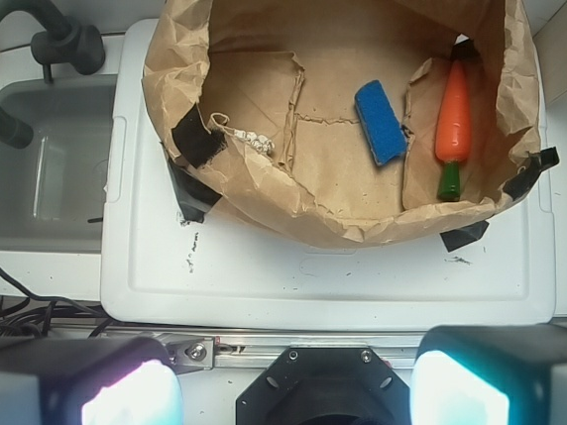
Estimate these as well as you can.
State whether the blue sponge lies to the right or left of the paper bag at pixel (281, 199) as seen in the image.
right
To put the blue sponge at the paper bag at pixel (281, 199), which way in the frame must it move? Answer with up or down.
down
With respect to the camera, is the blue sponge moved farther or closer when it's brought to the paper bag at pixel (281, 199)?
closer
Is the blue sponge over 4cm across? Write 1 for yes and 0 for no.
0
